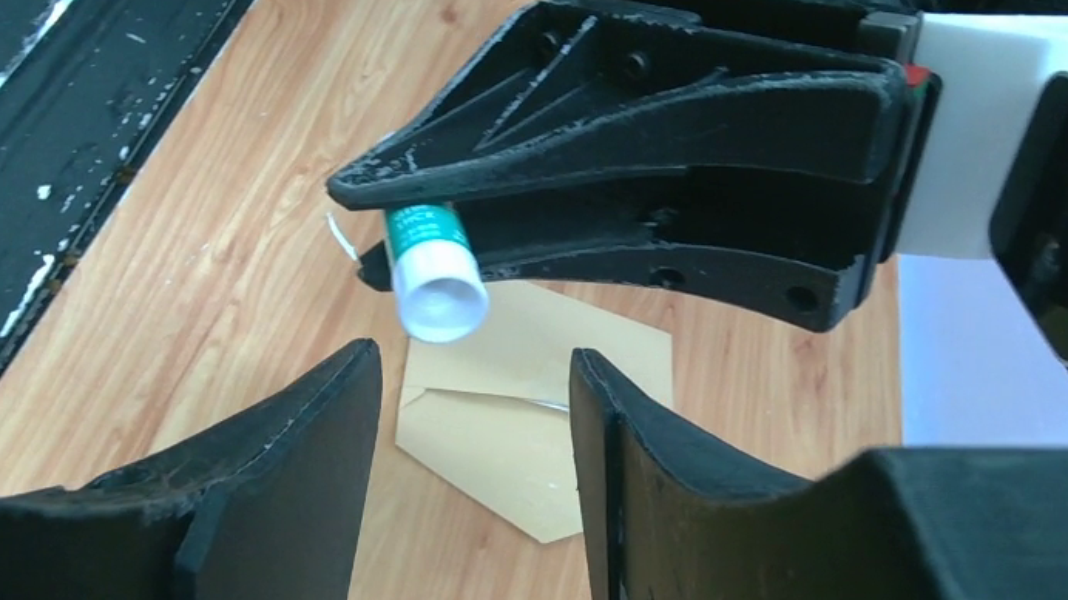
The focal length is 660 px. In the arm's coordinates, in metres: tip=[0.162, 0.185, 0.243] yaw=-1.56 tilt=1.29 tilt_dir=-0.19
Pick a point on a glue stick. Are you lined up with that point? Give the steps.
Glue stick: at (440, 292)
Where the gripper would land if it went straight down: (231, 448)
Offset right in the picture ≈ -0.014 m, after correcting for the viewing angle (in raw pixels, the point is right of the landing spot)
Offset up in the picture ≈ 0.011 m
Picture right, in the arm's axes = (cos(yaw), sin(yaw)) = (cos(-1.56), sin(-1.56)) = (0.011, -1.000)
Picture up, in the arm's axes = (-sin(yaw), cos(yaw)) = (1.000, 0.011)
Move = offset right × picture right + offset up × picture up = -0.014 × (0.011, -1.000) + 0.011 × (1.000, 0.011) = (0.011, 0.014) m
Target = tip + move = (0.162, 0.185) + (0.011, 0.014) = (0.173, 0.199) m
Length of the move = √(0.011² + 0.014²) = 0.018 m
Lined up (within 0.02 m)? 0.018 < 0.02, so yes
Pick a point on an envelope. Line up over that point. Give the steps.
Envelope: at (485, 384)
Where the gripper would land if it went straight down: (231, 448)
Offset right in the picture ≈ 0.148 m
Offset up in the picture ≈ 0.047 m
Picture right, in the arm's axes = (cos(yaw), sin(yaw)) = (cos(-1.56), sin(-1.56)) = (0.011, -1.000)
Picture up, in the arm's axes = (-sin(yaw), cos(yaw)) = (1.000, 0.011)
Move = offset right × picture right + offset up × picture up = 0.148 × (0.011, -1.000) + 0.047 × (1.000, 0.011) = (0.049, -0.147) m
Target = tip + move = (0.162, 0.185) + (0.049, -0.147) = (0.211, 0.038) m
Length of the move = √(0.049² + (-0.147)²) = 0.155 m
Already lined up (within 0.02 m)? 0.155 ≥ 0.02, so no
